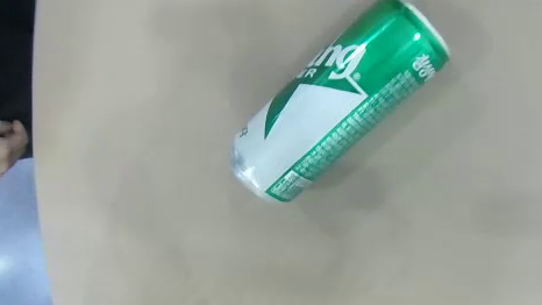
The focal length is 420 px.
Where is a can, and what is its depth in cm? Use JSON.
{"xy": [390, 50], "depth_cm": 20.2}
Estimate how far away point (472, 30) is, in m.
0.23
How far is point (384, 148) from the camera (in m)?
0.26
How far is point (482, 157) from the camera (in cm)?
25.0
